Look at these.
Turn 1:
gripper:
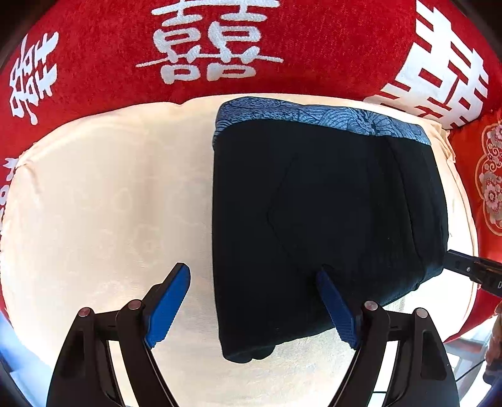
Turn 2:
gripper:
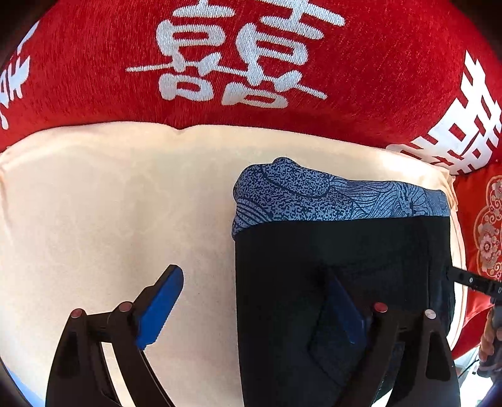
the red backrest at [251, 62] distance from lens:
13 cm
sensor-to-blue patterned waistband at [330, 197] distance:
12 cm
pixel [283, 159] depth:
13 cm
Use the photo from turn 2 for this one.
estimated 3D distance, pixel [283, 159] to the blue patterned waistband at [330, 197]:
4 cm
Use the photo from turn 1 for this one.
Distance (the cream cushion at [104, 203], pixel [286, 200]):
23 cm
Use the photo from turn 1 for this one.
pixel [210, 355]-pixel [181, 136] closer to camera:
pixel [210, 355]
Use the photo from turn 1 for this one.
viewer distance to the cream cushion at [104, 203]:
20 cm
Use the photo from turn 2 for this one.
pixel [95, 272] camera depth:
14 cm
